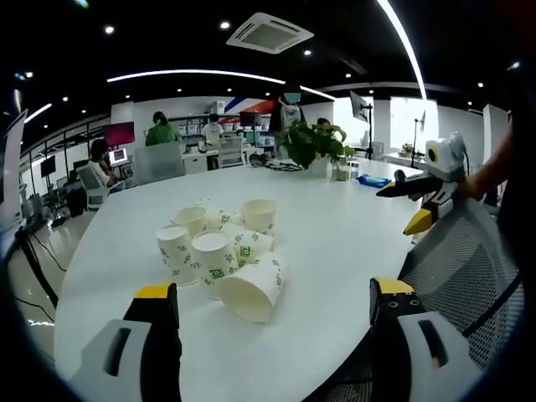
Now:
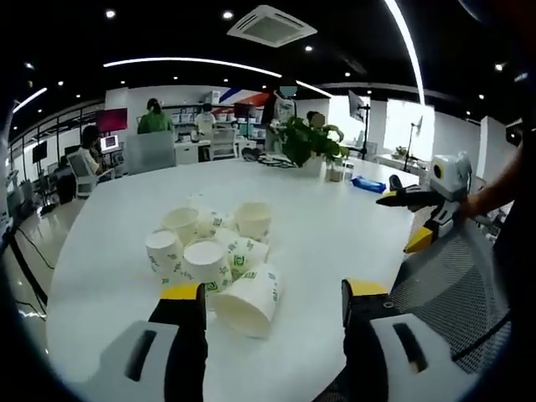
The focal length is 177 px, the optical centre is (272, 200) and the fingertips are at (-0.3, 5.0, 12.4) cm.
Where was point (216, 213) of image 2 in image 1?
[224, 211]
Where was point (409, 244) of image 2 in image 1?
[409, 226]
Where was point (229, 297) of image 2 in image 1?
[234, 280]
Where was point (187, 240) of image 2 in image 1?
[195, 233]
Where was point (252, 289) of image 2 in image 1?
[256, 274]
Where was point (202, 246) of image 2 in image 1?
[208, 236]
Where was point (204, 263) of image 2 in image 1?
[210, 249]
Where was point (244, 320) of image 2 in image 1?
[247, 306]
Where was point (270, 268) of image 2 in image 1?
[275, 256]
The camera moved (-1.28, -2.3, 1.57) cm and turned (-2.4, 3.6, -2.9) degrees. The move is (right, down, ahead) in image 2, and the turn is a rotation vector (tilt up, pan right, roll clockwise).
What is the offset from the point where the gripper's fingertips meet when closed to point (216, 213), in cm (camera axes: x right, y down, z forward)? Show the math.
In image 1: (224, 211)
Lens distortion: small
Corrected for the turn = (224, 211) rotated by (2.4, -3.6, 2.9) degrees = (212, 201)
Disparity in y = 201 - 213 = -12 px
Pixels from centre = 201 - 200 = 1 px
Depth = (focal length × move down - pixels from centre × move ahead) / disparity = (177 × (-2.3) - 1 × 1.57) / (-12) = (-407.1 - 1.57) / (-12) = -408.67 / (-12) = 34.1 cm
Right of the camera ≈ -11.2 cm
Down from the camera ≈ 2.5 cm
From the fingertips = (right, down, depth) - fingertips = (-11.2, 2.5, 34.1) - (-0.3, 5.0, 12.4) = (-10.9, -2.5, 21.7) cm
Between the fingers? no
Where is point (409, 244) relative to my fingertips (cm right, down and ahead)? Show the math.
In image 1: (409, 226)
Lens distortion: too large to triangulate
Estimated depth ≈ 18.9 cm
Right of the camera ≈ 19.5 cm
Down from the camera ≈ 6.3 cm
From the fingertips = (right, down, depth) - fingertips = (19.5, 6.3, 18.9) - (-0.3, 5.0, 12.4) = (19.8, 1.3, 6.5) cm
Between the fingers? no
